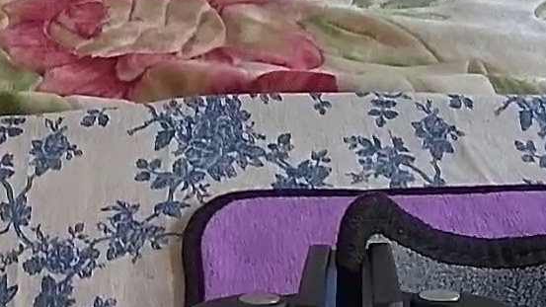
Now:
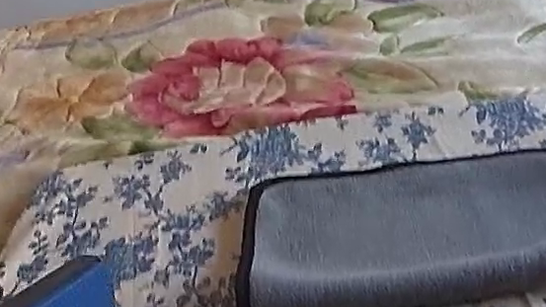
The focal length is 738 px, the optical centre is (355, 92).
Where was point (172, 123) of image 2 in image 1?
[58, 69]
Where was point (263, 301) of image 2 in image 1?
out of view
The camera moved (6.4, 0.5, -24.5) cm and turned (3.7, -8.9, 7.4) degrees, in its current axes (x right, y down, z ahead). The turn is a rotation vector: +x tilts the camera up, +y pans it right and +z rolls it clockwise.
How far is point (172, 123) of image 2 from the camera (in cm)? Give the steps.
Match in image 1: (58, 69)
Lens distortion: too large to triangulate
Estimated depth ~ 76.3 cm
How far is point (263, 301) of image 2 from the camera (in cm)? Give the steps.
Match in image 1: out of view, so can't triangulate
Estimated depth ~ 43.6 cm
